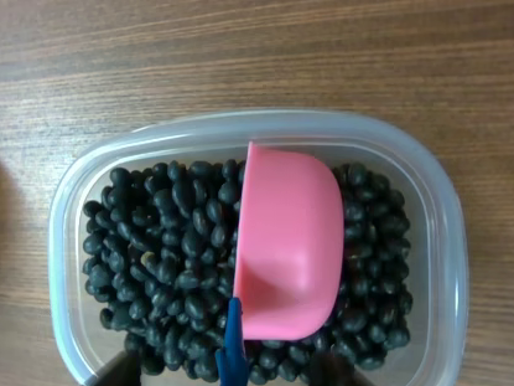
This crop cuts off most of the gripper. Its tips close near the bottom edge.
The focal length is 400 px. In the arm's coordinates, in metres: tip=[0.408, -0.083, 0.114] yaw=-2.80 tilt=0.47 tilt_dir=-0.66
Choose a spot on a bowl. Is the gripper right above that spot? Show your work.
Bowl: pixel (341, 137)
Going straight down, the gripper lands at: (261, 326)
Offset right in the image ~ 0.024 m
Offset up in the image ~ 0.062 m
Image right, in the arm's axes = (cos(yaw), sin(yaw)) = (cos(-2.80), sin(-2.80)) = (-0.942, -0.335)
Image up, in the arm's axes = (-sin(yaw), cos(yaw)) = (0.335, -0.942)
Move = offset right * image right + offset up * image up = 0.024 * (-0.942, -0.335) + 0.062 * (0.335, -0.942) = (-0.002, -0.066) m
New position = tip + move = (0.408, -0.083) + (-0.002, -0.066) = (0.406, -0.149) m
Distance to move = sqrt((-0.002)**2 + (-0.066)**2) = 0.066 m
Lined up (within 0.02 m)? 0.066 >= 0.02, so no
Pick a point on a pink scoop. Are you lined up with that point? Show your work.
Pink scoop: pixel (289, 262)
Going straight down, the gripper lands at: (261, 326)
Offset right in the image ~ 0.009 m
Offset up in the image ~ 0.022 m
Image right, in the arm's axes = (cos(yaw), sin(yaw)) = (cos(-2.80), sin(-2.80)) = (-0.942, -0.335)
Image up, in the arm's axes = (-sin(yaw), cos(yaw)) = (0.335, -0.942)
Move = offset right * image right + offset up * image up = 0.009 * (-0.942, -0.335) + 0.022 * (0.335, -0.942) = (-0.001, -0.024) m
New position = tip + move = (0.408, -0.083) + (-0.001, -0.024) = (0.407, -0.107) m
Distance to move = sqrt((-0.001)**2 + (-0.024)**2) = 0.024 m
Lined up (within 0.02 m)? 0.024 >= 0.02, so no
